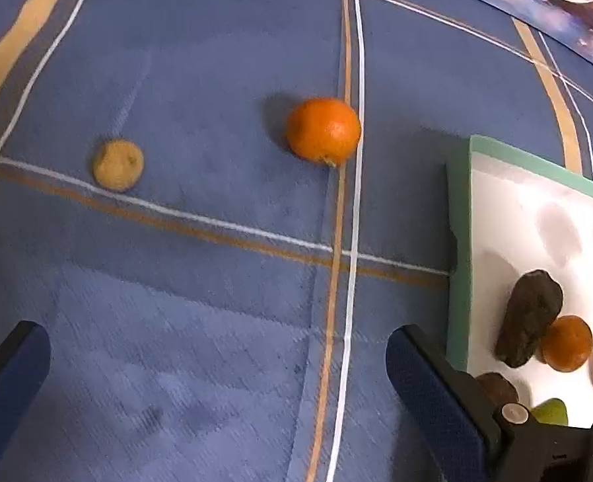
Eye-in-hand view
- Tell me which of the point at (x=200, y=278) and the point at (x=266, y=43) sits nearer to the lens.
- The point at (x=200, y=278).
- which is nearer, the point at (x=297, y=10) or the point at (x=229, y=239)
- The point at (x=229, y=239).
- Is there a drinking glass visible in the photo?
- No, there is no drinking glass visible in the photo.
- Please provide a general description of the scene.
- A blue cloth with crossing stripes covers the surface, and a bright orange fruit and a smaller tan round item rest on it. On the right, a tray with a white interior and a green rim holds several items, including a dark elongated one and an orange-brown round one. Dark gripper fingers are visible at the lower left and lower right.
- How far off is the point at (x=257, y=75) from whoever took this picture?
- Approx. 23.1 cm.
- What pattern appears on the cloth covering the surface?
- The cloth has a pattern of crossing white and orange-tan lines on a blue background.
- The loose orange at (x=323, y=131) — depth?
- Approx. 19.5 cm.
